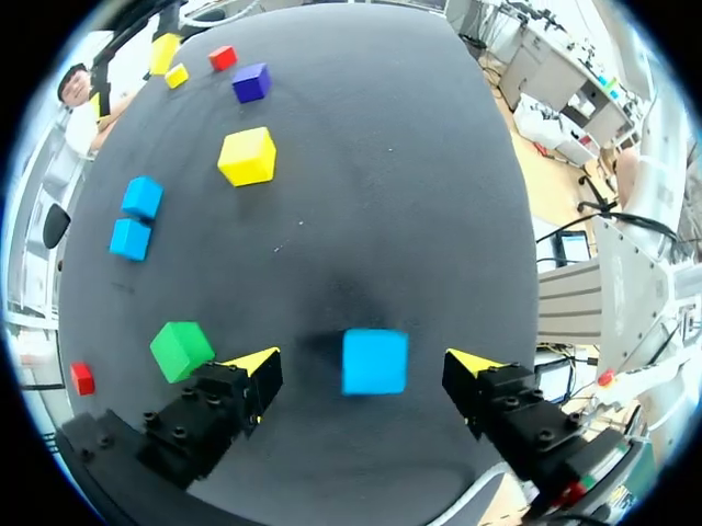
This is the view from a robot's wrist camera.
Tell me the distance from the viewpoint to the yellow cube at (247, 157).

Approximately 12.3 cm.

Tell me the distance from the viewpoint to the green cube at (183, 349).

Approximately 10.0 cm.

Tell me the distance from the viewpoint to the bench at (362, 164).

Approximately 15.8 cm.

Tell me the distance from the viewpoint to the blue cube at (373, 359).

Approximately 10.4 cm.

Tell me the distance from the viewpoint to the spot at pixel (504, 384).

Approximately 6.1 cm.

